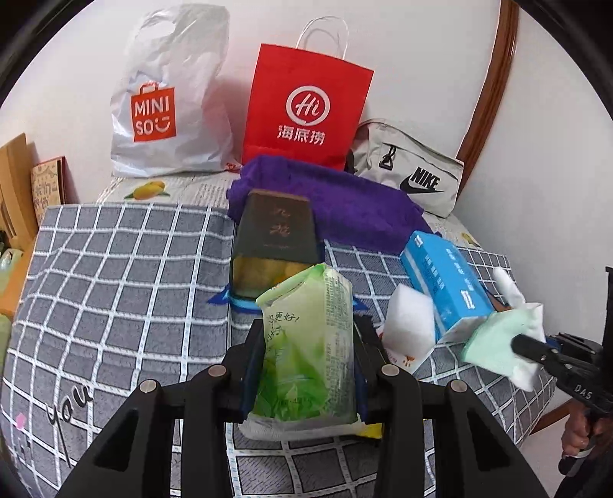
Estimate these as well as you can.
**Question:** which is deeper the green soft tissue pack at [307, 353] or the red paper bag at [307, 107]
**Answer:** The red paper bag

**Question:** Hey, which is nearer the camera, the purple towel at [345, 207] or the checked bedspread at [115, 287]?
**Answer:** The checked bedspread

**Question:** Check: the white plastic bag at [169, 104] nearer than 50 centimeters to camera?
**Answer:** Yes

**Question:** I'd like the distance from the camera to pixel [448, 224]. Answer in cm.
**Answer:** Approx. 54.8 centimeters

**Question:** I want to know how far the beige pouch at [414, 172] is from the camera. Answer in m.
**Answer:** Approx. 0.479 meters

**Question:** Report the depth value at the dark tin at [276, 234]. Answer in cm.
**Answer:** Approx. 21.9 centimeters

